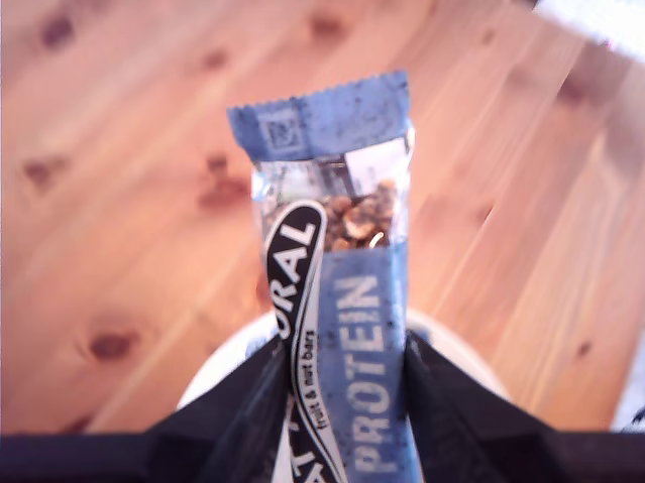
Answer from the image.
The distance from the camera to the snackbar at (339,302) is twelve centimetres.
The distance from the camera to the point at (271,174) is twelve centimetres.
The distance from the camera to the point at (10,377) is twenty-eight centimetres.
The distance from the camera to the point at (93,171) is thirty-five centimetres.
